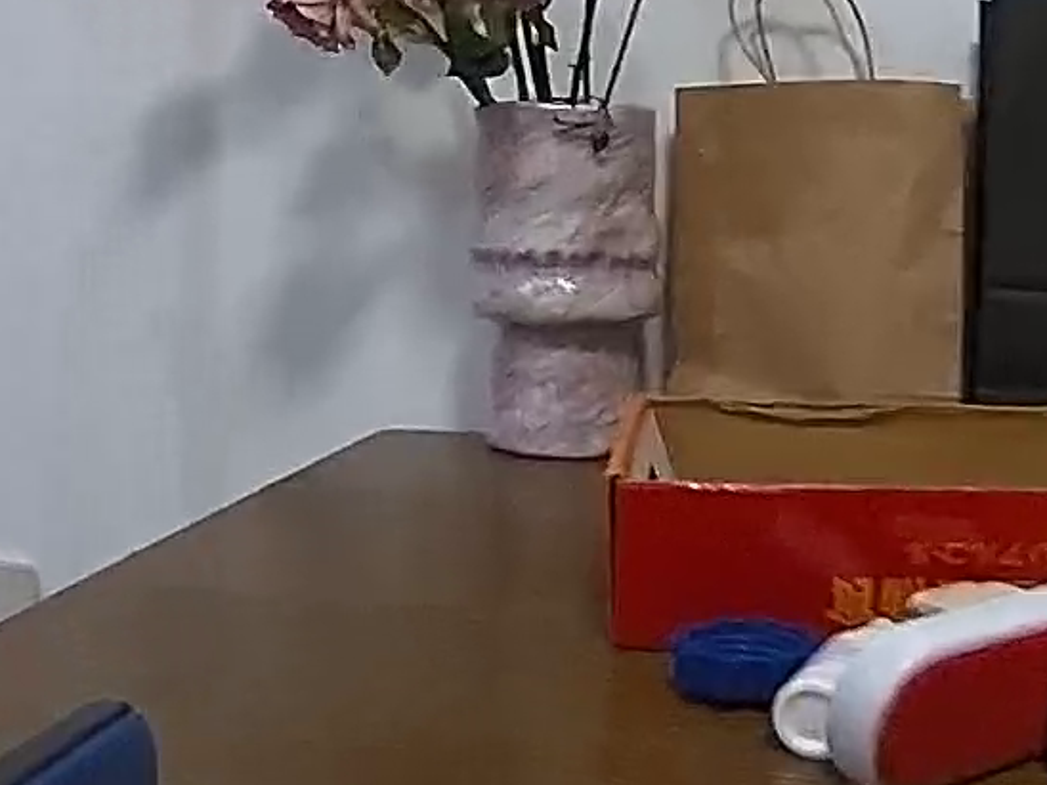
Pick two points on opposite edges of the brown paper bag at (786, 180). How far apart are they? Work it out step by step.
Real size ≈ 20.8 cm
Opposite edges: (670, 177), (964, 186)
Apparent size = √((964 - 670)² + (186 - 177)²) = 294 px
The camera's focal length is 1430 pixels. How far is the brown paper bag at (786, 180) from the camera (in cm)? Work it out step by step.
Distance = focal length · real size / apparent size = 1430 · 20.8 / 294 = 101.2 cm
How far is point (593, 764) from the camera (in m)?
0.458
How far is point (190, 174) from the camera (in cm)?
112.7
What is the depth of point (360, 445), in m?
0.982
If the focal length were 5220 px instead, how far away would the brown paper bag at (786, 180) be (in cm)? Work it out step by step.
Distance = focal length · real size / apparent size = 5220 · 20.8 / 294 = 369.3 cm
